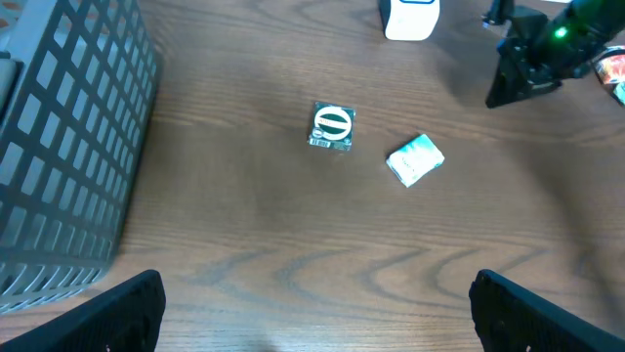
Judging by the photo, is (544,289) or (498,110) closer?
(544,289)

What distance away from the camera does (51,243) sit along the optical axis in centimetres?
25.6

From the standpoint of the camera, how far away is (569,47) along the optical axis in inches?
12.67

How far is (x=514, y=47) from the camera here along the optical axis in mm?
361

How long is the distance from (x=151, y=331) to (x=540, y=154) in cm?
63.2

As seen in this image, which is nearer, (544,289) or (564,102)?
(544,289)

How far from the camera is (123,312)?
7.6 cm

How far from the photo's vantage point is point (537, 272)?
0.468 metres

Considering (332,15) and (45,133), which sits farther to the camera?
(332,15)

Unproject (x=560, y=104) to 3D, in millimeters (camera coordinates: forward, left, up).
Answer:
(584, -455, 135)

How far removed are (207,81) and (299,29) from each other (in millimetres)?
189

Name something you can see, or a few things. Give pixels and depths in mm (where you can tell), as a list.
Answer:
- white barcode scanner (408, 18): 543 mm
- round green-and-white label (333, 126): 477 mm
- grey mesh basket (59, 147)
- teal-and-white box (416, 159): 473 mm

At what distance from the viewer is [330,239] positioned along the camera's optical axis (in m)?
0.444

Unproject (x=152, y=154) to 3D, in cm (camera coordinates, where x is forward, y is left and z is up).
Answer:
(44.9, 23.1, 3.1)

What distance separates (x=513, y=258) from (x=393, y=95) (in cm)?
31.6

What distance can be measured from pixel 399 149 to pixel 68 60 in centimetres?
42.2

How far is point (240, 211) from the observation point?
440 mm

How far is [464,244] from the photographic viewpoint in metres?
0.468
